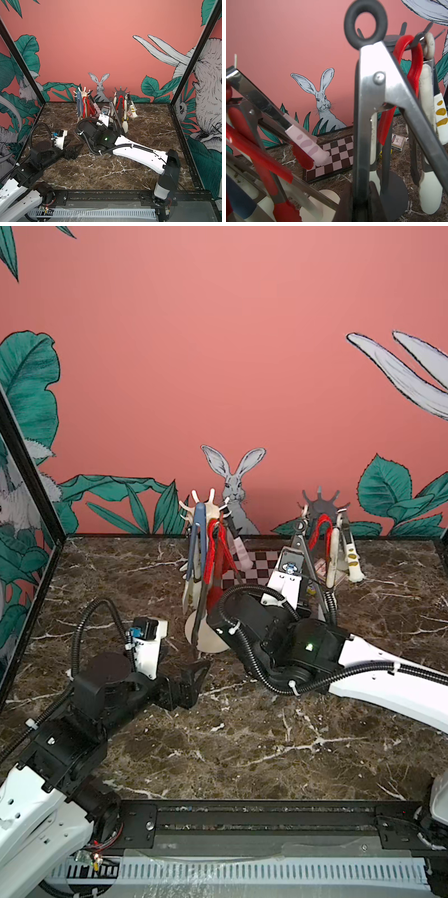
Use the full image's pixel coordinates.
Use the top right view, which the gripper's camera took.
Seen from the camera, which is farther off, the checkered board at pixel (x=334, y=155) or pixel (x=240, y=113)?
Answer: checkered board at pixel (x=334, y=155)
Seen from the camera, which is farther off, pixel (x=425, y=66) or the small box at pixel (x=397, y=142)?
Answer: small box at pixel (x=397, y=142)
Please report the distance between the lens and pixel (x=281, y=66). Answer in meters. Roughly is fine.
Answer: 0.51
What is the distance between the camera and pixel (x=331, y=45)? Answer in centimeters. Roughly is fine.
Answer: 48
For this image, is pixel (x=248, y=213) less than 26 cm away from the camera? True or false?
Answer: True
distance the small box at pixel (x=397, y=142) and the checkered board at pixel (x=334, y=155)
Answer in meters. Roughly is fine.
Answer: 0.26
